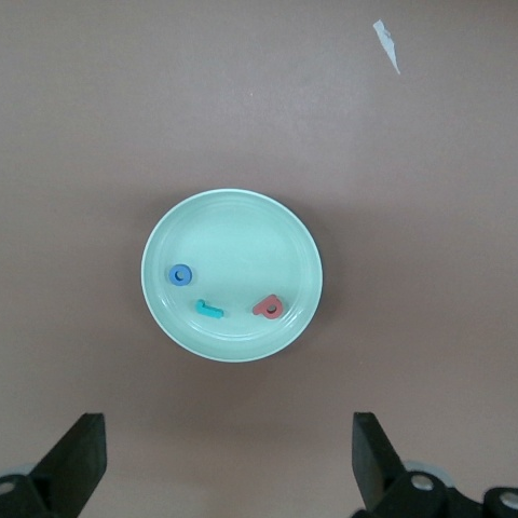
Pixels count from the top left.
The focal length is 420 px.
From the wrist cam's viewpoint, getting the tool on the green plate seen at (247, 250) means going up.
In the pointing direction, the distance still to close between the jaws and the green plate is 31 cm.
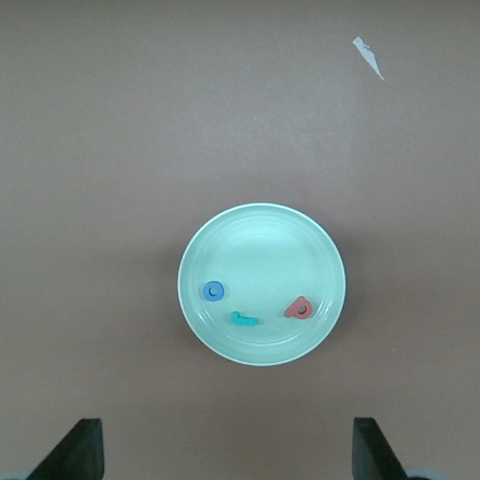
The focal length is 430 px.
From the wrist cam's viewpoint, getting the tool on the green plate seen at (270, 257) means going up.
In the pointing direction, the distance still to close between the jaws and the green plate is 36 cm.
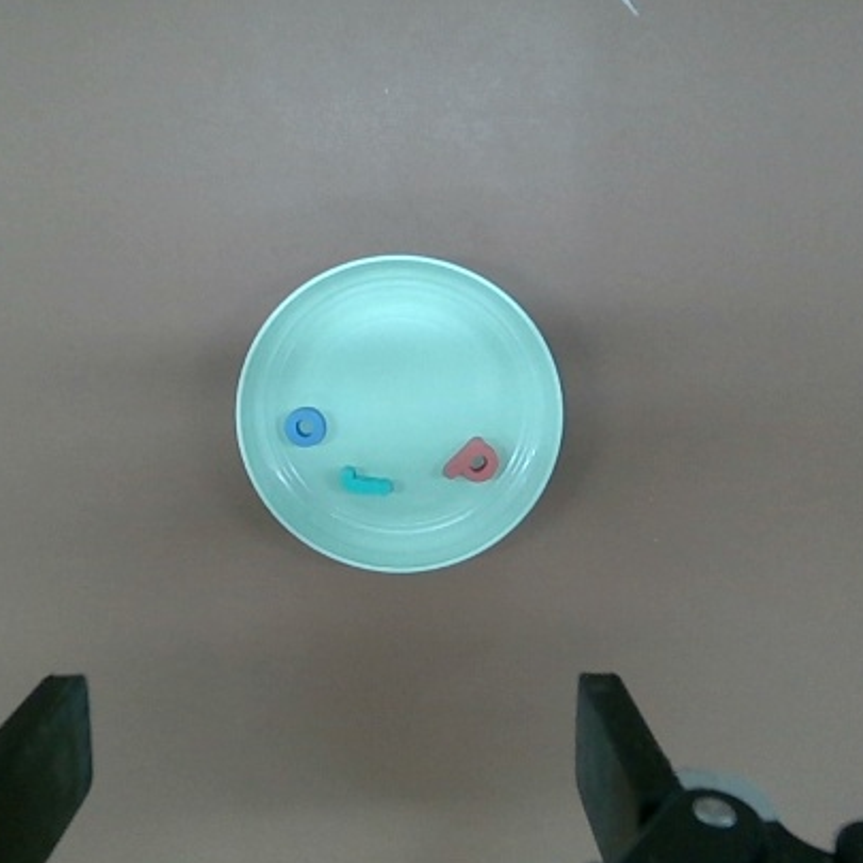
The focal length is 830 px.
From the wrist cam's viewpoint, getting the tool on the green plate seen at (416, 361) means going up.
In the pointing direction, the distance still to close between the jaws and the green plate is 36 cm.
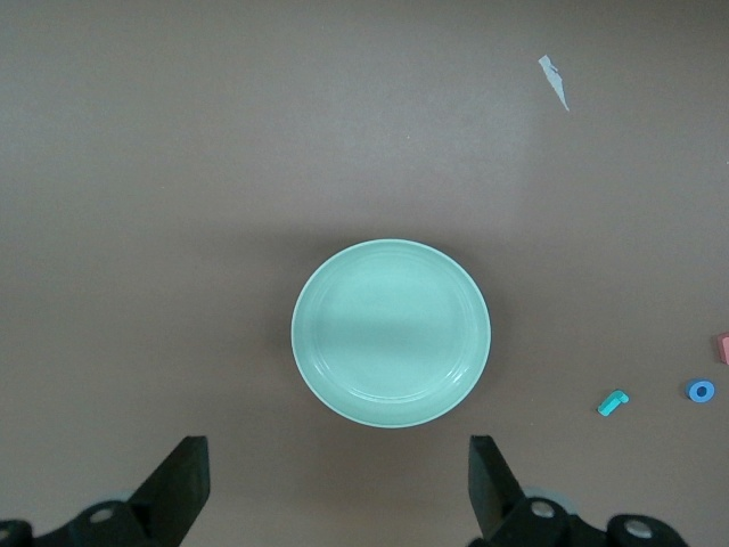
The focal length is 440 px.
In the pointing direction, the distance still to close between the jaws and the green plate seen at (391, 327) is 29 cm.
